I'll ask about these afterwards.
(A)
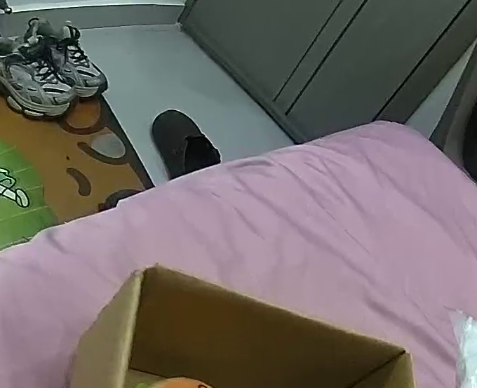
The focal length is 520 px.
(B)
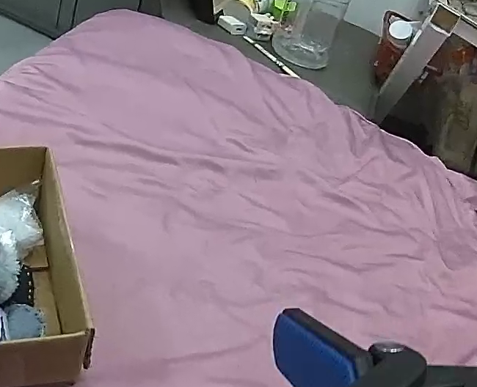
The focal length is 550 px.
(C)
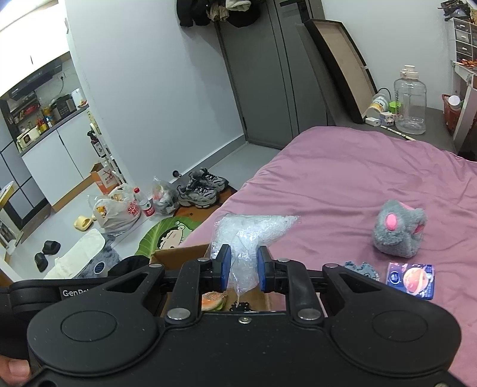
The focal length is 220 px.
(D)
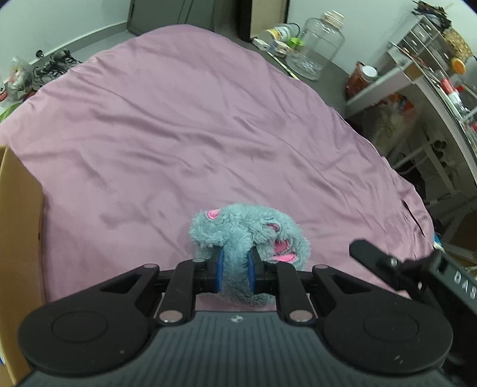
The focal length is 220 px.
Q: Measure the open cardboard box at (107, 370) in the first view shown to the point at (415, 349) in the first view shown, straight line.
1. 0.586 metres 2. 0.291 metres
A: 2.
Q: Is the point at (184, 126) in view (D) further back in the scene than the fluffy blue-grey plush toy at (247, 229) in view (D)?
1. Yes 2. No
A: 1.
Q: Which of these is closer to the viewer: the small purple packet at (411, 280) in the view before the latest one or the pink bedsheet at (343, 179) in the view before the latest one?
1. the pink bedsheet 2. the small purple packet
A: 2.
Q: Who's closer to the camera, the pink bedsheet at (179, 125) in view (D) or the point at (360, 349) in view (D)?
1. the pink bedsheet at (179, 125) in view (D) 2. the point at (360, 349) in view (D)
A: 2.
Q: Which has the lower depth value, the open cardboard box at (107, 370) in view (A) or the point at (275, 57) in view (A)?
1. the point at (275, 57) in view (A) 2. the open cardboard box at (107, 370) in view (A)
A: 2.
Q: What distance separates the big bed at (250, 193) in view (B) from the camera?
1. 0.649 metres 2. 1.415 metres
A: 1.
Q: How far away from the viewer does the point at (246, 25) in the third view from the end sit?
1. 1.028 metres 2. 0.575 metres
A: 1.
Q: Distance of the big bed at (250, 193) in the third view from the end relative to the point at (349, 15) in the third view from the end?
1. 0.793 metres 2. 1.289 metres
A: 1.
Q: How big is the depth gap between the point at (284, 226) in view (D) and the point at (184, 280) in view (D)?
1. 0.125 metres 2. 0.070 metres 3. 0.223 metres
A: 2.
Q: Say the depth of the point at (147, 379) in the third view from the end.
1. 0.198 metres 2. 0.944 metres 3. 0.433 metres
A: 3.
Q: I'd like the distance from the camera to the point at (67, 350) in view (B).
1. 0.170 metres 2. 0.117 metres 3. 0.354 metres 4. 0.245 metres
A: 3.
